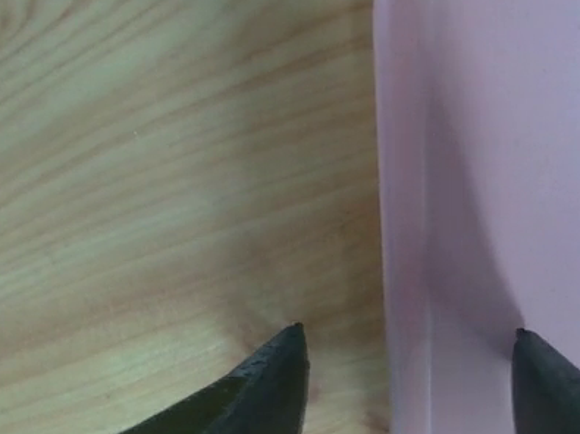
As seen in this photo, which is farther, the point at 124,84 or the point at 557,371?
the point at 124,84

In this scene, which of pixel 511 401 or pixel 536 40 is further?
pixel 511 401

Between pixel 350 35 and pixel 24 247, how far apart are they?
90 mm

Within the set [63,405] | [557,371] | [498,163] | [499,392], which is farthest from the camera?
[63,405]

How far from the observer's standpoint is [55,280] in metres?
0.162

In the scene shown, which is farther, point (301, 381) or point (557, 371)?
point (301, 381)

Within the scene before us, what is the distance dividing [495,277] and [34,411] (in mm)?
126

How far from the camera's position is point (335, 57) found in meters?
0.128

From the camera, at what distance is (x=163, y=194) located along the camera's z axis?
0.147m

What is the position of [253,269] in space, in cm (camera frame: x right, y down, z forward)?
(-0.8, 1.2, 15.0)

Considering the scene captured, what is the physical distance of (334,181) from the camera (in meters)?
0.138

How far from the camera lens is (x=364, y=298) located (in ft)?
0.484

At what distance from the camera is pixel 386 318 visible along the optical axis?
0.147m

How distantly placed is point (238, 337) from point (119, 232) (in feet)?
0.120

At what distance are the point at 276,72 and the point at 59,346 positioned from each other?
9.0 cm

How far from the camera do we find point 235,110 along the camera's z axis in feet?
0.447

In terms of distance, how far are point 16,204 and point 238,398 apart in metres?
0.080

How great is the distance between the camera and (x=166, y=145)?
0.142 metres

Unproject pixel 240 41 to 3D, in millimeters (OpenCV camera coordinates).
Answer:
(-9, -34, 131)

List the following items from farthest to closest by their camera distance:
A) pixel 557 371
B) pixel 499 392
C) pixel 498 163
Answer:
pixel 499 392
pixel 498 163
pixel 557 371

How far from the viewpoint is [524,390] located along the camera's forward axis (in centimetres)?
12.4

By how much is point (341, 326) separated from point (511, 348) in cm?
4.1

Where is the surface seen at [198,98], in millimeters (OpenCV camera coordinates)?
(-17, -24, 137)
